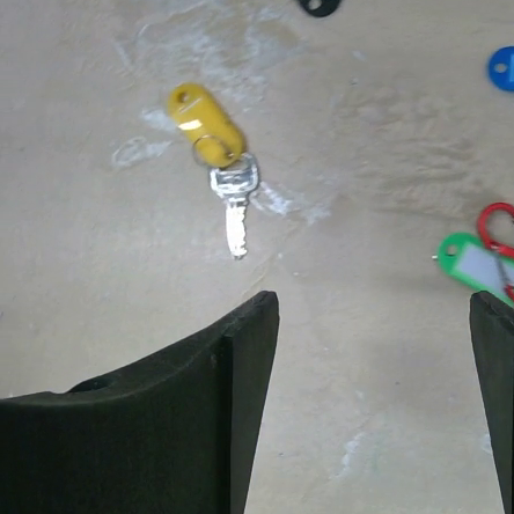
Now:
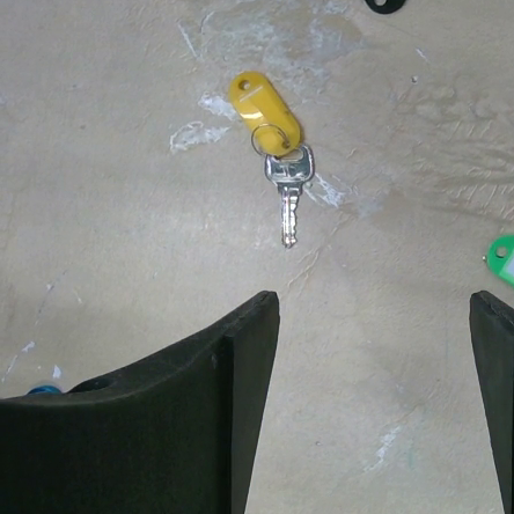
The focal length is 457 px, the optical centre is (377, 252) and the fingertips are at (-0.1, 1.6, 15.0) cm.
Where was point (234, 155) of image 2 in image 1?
[178, 169]
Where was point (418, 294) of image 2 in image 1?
[372, 298]
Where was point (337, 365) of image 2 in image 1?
[295, 374]
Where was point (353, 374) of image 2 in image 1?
[312, 383]
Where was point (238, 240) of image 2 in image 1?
[188, 255]
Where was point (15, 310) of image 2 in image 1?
out of view
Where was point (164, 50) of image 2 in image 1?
[100, 66]
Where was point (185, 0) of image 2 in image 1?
[118, 14]
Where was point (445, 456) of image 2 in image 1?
[410, 459]
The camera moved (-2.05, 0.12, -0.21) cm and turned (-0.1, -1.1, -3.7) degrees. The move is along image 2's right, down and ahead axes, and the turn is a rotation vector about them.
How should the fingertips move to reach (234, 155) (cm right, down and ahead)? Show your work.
Match in image 1: (178, 169)
Lens distortion: small
Without the rotation = (178, 169) rotated by (0.1, 1.1, 3.7) degrees = (194, 157)
Parallax in x = 194 - 234 = -40 px
Pixels from centre = 194 - 377 = -183 px
Depth = (focal length · move right - pixels from centre · move ahead) / parallax = (457 · (-2.05) - (-183) · (-0.21)) / (-40) = (-936.85 - 38.43) / (-40) = -975.28 / (-40) = 24.4 cm
Right of the camera = (x - centre x) · depth / focal length = (234 - 377) · 24.4 / 457 = -7.6 cm
Down from the camera = (y - centre y) · depth / focal length = (155 - 252) · 24.4 / 457 = -5.2 cm
Offset = (right, down, depth) - fingertips = (-7.6, -5.2, 24.4) - (-0.1, 1.6, 15.0) = (-7.5, -6.8, 9.4) cm
Is that point where the fingertips would close? no
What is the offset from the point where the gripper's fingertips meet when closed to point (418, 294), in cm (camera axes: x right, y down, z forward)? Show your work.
Match in image 1: (372, 298)
Lens distortion: small
Without the rotation = (372, 298) rotated by (0.1, 1.1, 3.7) degrees = (378, 297)
Parallax in x = 378 - 418 = -40 px
Pixels from centre = 378 - 377 = 1 px
Depth = (focal length · move right - pixels from centre · move ahead) / parallax = (457 · (-2.05) - 1 · (-0.21)) / (-40) = (-936.85 - (-0.21)) / (-40) = -936.64 / (-40) = 23.4 cm
Right of the camera = (x - centre x) · depth / focal length = (418 - 377) · 23.4 / 457 = 2.1 cm
Down from the camera = (y - centre y) · depth / focal length = (294 - 252) · 23.4 / 457 = 2.2 cm
Offset = (right, down, depth) - fingertips = (2.1, 2.2, 23.4) - (-0.1, 1.6, 15.0) = (2.2, 0.6, 8.4) cm
Is that point where the fingertips would close? no
